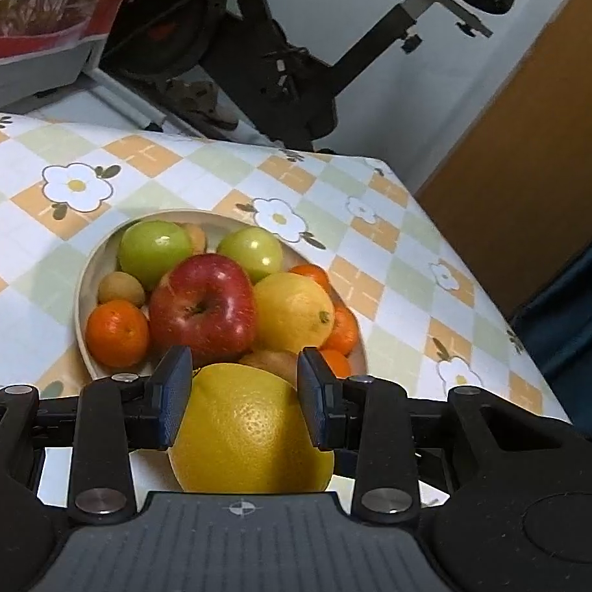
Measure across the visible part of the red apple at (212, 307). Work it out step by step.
Actual span ≈ 5.7 cm
Edge pixels: (149, 315), (254, 303)
Span in the image = √((254 − 149)² + (315 − 303)²) = 106 px
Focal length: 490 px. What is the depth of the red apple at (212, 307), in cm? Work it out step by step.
Depth = focal length × actual span ÷ span in the image = 490 × 5.7 ÷ 106 = 26.3 cm
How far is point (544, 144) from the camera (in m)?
0.712
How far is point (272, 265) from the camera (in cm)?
32.8
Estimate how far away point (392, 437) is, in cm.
7.9
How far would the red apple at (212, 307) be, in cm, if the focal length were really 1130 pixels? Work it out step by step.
Depth = focal length × actual span ÷ span in the image = 1130 × 5.7 ÷ 106 = 60.8 cm
